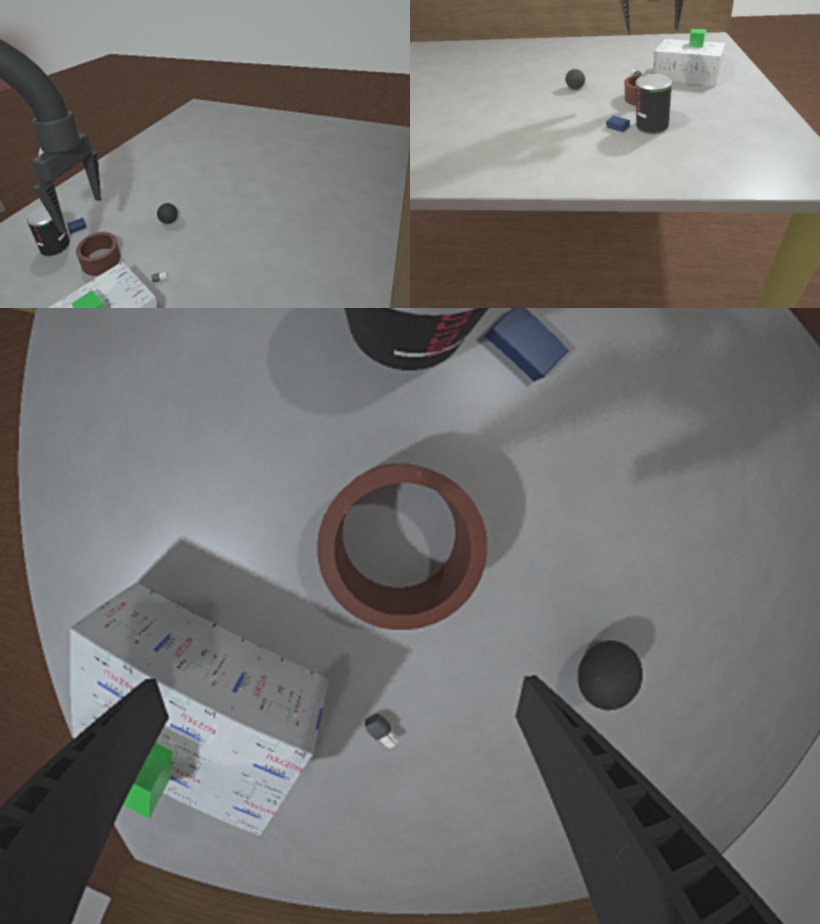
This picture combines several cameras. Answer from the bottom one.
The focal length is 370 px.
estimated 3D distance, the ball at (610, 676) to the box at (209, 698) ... 0.28 metres
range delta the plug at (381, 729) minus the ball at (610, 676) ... 0.05 metres
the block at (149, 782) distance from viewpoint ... 0.18 metres
